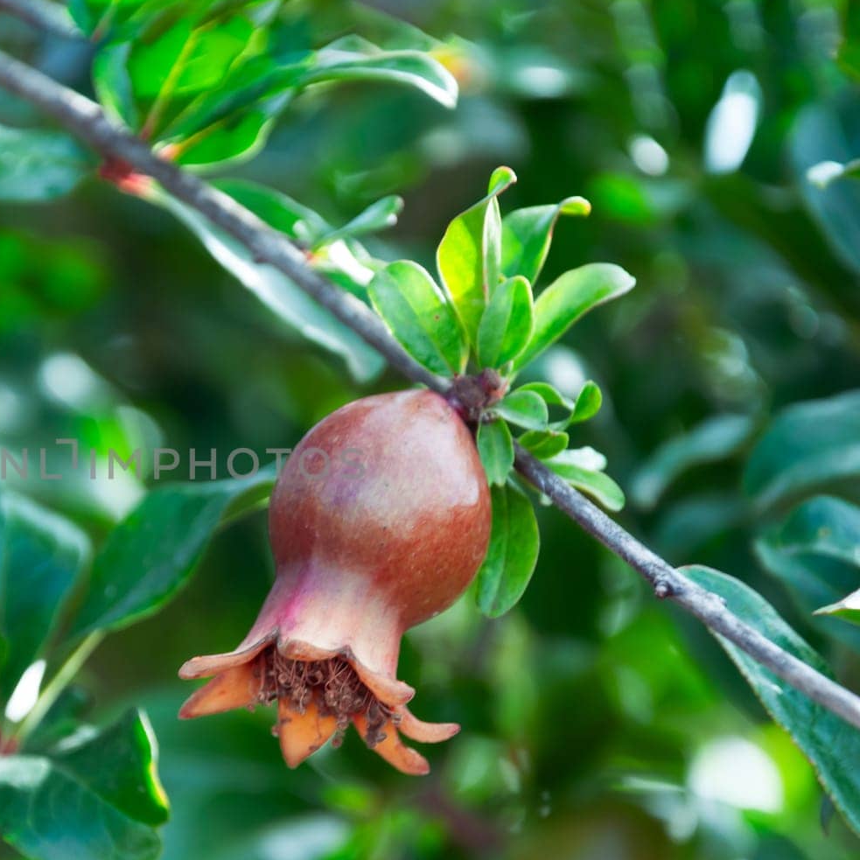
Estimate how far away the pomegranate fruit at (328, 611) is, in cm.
55.2
